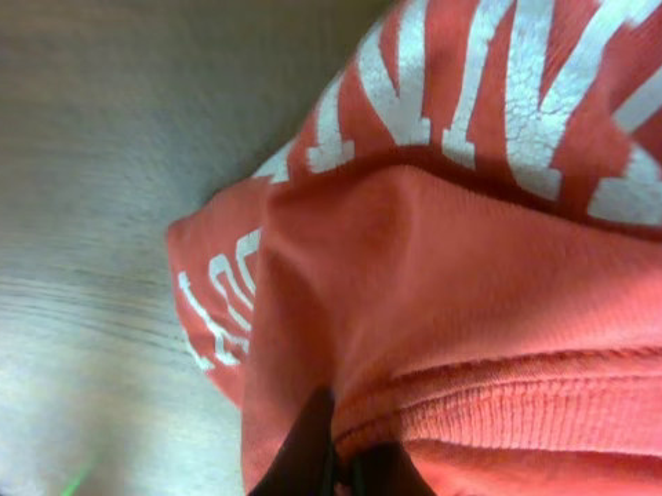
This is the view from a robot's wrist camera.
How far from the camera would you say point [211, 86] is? About 16.0 centimeters
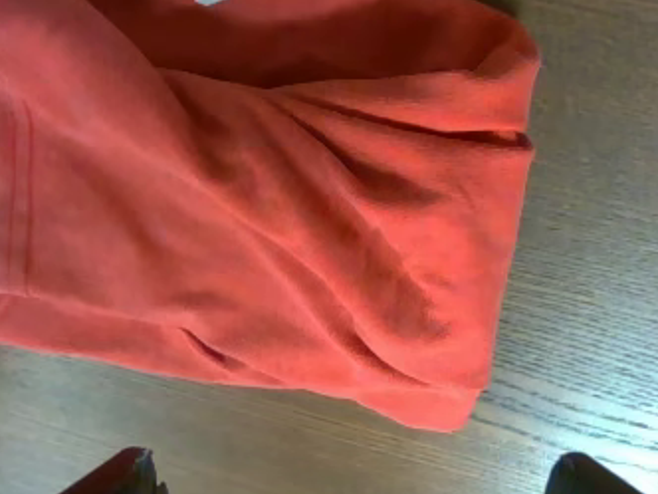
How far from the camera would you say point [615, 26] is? About 20.5 centimeters
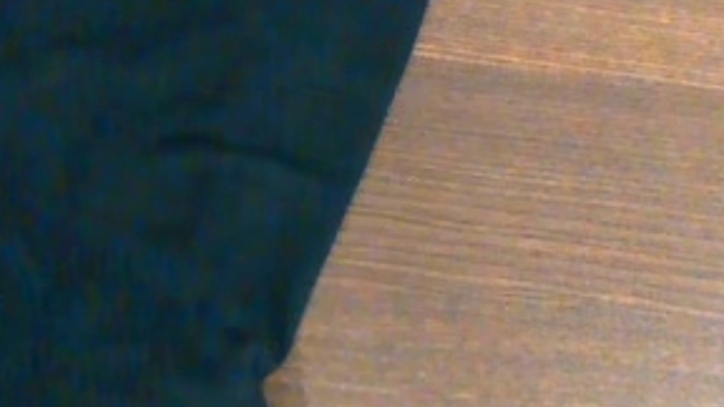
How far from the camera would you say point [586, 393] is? About 34.9 centimeters
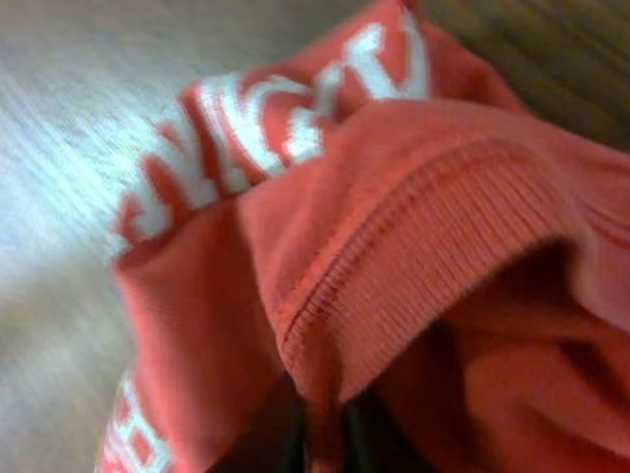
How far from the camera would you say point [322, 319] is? About 7.7 centimeters
